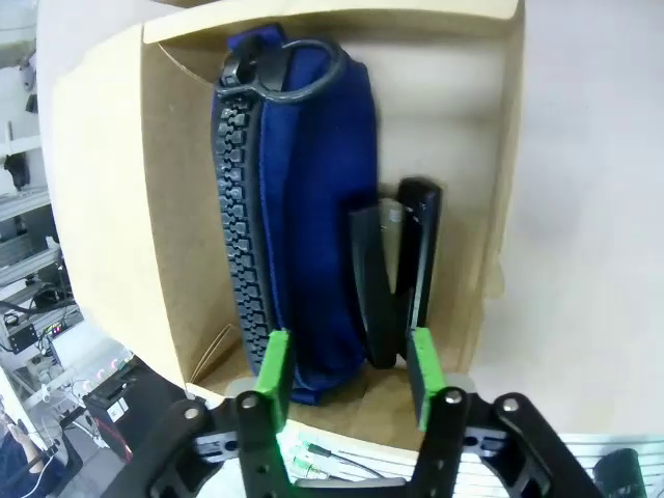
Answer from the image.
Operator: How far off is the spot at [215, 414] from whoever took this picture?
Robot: Maybe 105 millimeters.
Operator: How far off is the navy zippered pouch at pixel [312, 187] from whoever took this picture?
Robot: Maybe 187 millimeters.
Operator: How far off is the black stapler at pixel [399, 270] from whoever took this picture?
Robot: Maybe 226 millimeters.
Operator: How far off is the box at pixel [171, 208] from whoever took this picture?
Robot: Maybe 215 millimeters.
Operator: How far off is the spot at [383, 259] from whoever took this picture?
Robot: Maybe 199 millimeters.
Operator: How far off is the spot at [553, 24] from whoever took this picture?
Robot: Maybe 160 millimeters.
